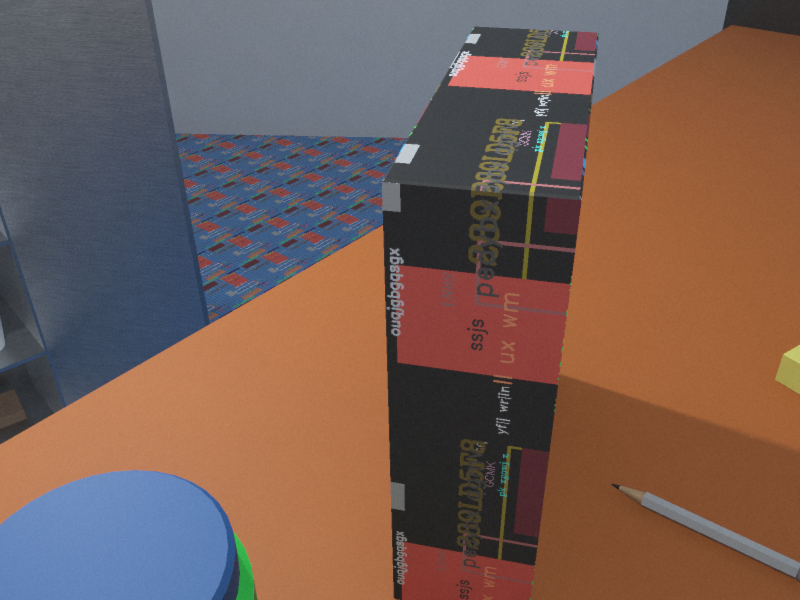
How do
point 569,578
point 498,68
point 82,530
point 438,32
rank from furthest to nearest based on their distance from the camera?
point 438,32 > point 569,578 > point 498,68 > point 82,530

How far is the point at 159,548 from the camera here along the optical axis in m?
0.239

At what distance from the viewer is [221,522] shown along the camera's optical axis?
247 mm

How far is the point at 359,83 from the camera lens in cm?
294.0

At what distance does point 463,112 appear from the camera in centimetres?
29.1

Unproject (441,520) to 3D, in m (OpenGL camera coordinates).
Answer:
(0.017, -0.090, -0.323)

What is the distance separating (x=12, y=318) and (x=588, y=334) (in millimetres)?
1123

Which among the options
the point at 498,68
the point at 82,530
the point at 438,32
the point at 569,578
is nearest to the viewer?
the point at 82,530

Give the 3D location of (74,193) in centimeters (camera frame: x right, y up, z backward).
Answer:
(-44.2, 14.5, -107.0)

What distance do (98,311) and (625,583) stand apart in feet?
3.266

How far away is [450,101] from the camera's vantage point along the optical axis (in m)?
0.300

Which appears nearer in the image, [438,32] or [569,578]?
[569,578]

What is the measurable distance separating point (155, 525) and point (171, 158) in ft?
2.701

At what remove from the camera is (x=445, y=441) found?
0.298m

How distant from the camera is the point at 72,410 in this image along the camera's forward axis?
0.470 meters

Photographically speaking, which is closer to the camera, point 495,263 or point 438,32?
point 495,263

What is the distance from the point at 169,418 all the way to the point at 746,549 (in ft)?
1.039

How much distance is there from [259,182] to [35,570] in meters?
2.570

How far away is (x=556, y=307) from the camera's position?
0.833 ft

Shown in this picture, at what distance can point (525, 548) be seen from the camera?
1.050ft

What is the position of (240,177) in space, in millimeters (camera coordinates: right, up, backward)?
(-560, 430, -2764)

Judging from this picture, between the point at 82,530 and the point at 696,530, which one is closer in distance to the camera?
the point at 82,530

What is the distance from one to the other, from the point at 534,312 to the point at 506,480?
0.259 ft
